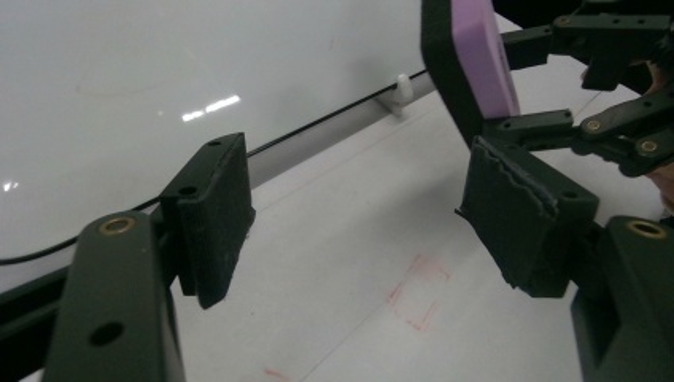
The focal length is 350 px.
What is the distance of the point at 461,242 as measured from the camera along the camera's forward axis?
0.239 m

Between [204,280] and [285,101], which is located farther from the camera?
[285,101]

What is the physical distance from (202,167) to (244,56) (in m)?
0.138

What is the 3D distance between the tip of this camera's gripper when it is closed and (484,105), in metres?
0.097

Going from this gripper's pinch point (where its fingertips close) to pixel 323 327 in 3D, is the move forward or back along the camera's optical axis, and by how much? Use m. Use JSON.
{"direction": "forward", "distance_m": 0.079}

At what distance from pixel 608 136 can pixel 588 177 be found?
18.4cm

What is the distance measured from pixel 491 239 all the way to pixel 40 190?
18.4 cm

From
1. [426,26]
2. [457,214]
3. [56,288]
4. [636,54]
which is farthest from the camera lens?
[457,214]

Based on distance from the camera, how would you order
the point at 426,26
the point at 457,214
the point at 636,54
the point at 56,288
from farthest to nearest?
the point at 457,214, the point at 636,54, the point at 426,26, the point at 56,288

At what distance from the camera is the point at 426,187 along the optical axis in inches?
10.38

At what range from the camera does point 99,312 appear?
0.175 ft

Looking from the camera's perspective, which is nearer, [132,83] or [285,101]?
[132,83]

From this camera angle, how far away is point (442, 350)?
19.2 cm

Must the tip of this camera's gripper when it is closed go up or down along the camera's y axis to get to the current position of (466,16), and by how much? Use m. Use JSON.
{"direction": "up", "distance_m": 0.067}

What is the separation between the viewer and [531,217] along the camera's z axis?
0.080 meters

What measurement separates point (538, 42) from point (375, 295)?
172 millimetres

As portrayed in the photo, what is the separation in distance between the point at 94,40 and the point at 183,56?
0.039 m

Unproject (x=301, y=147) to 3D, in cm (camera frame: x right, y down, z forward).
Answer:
(-2.7, -3.3, 26.1)

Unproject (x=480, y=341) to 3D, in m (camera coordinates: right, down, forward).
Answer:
(0.084, 0.088, 0.200)

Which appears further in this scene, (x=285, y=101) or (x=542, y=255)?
(x=285, y=101)

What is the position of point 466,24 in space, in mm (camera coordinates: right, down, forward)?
(52, -67, 139)

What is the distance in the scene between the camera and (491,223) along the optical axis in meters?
0.096

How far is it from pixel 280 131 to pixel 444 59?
11.5 centimetres

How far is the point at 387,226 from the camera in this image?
0.234 metres

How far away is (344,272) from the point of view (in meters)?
0.208

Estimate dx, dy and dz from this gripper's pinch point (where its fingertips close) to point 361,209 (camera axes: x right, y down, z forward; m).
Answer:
(0.012, 0.017, 0.131)

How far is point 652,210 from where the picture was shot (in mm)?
305
